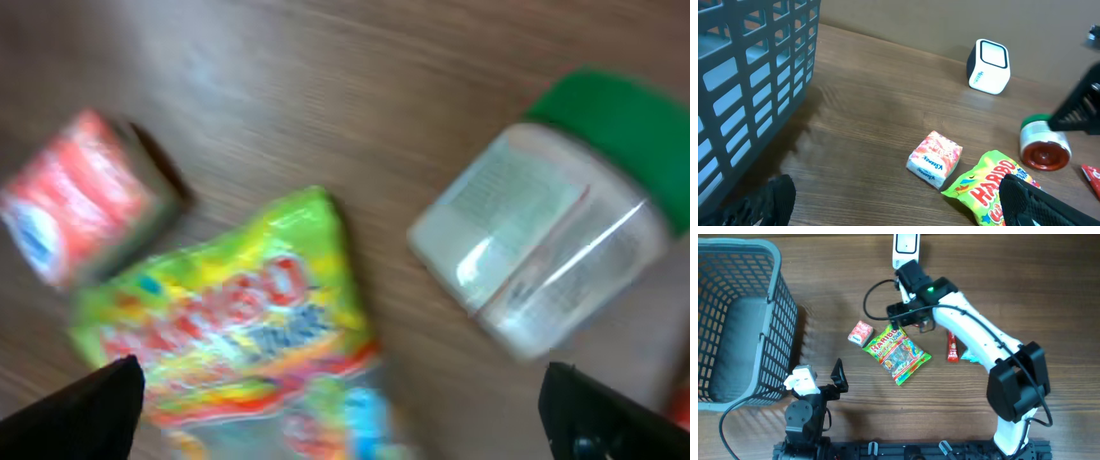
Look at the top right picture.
Euclidean distance, fingertips → the green lid seen at <1035, 119>, in cm? Return JSON.
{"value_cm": 34.3}

Determine if the end effector, advanced 10cm along its pointing direction, would still be short of the small Kleenex pack seen at <934, 158>. Return JSON.
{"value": true}

Measure the sideways offset of the small Kleenex pack seen at <934, 158> from the jaws. I need it in cm. Return JSON. Count left as positive.
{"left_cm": -4.7}

left or right of the gripper, the Haribo bag seen at <990, 185>? Return JSON.
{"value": "right"}

Forward distance along the gripper's pointing direction, fingertips to the Haribo bag seen at <990, 185>, in cm? Return JSON.
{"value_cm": 12.2}

